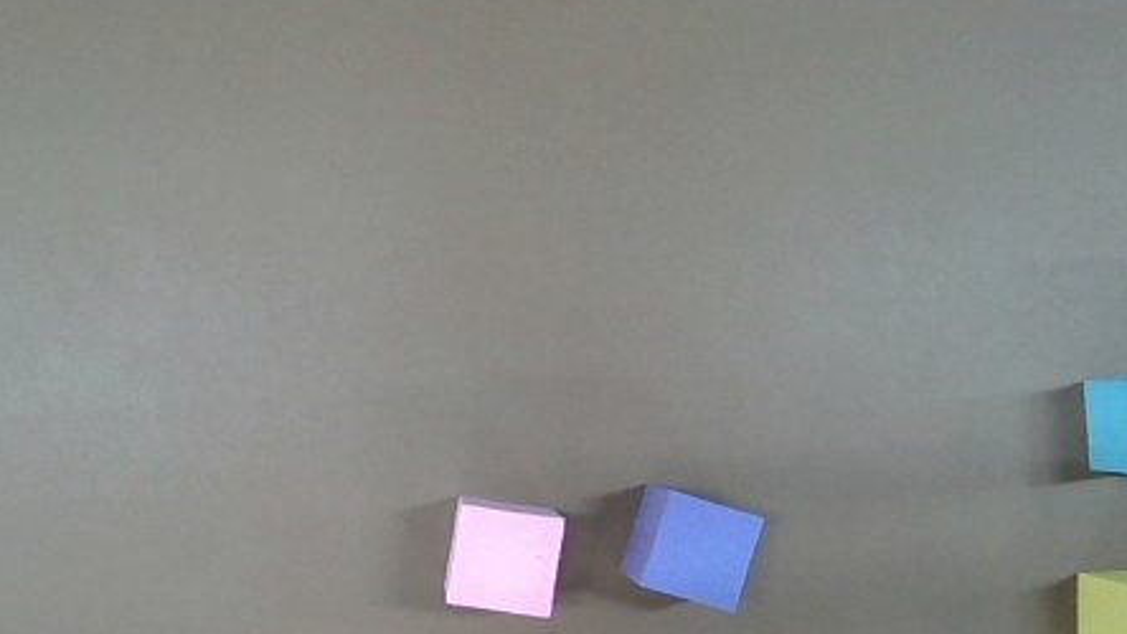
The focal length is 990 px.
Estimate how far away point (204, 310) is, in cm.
62.6
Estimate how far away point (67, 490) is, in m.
0.627
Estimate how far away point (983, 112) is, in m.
0.644
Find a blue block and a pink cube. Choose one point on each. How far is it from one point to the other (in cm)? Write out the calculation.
Blue block: at (689, 549), depth ~ 58.6 cm
Pink cube: at (508, 543), depth ~ 58.1 cm
Offset across the image ~ 10.8 cm
Depth offset = 58.6 - 58.1 = 0.5 cm
Straight-line distance = sqrt(offset across the image**2 + depth offset**2) = sqrt(10.8**2 + 0.5**2) = 10.8 cm
